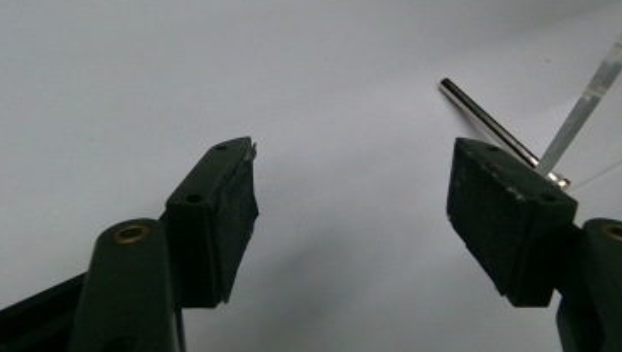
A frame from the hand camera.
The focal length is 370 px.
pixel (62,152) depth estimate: 0.14m.
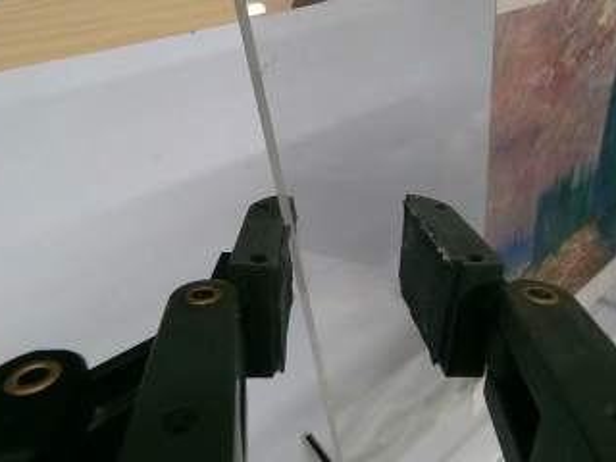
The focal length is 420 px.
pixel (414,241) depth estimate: 0.10m.
